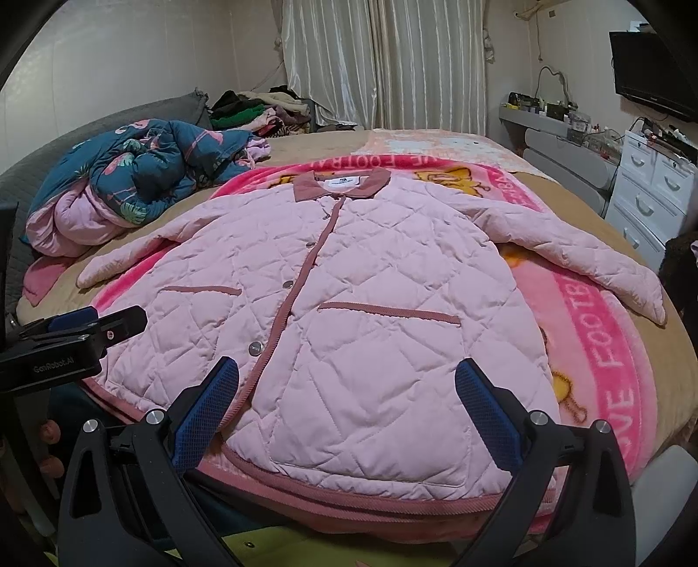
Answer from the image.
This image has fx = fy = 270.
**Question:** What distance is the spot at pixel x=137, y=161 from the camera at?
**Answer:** It's 68.2 cm away.

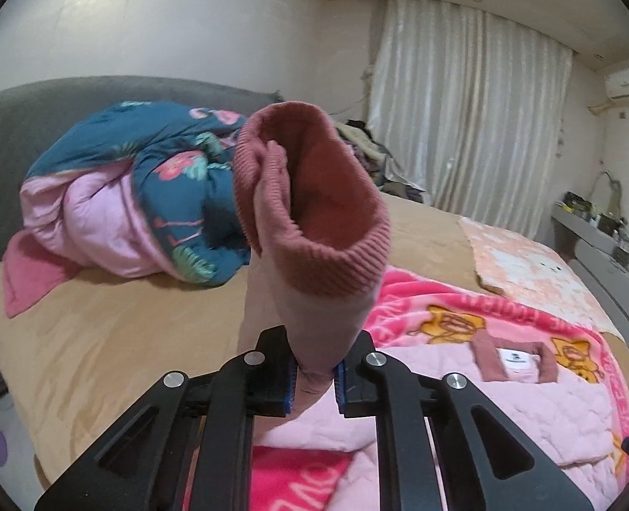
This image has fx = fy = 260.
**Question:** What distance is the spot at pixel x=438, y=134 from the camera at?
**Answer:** It's 213.1 cm away.

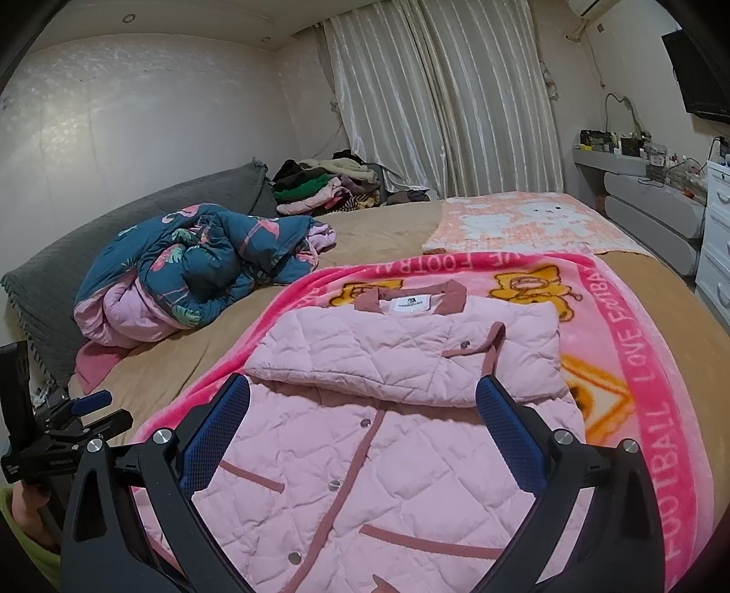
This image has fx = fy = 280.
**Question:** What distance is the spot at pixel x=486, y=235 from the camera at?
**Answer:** It's 88.4 cm away.

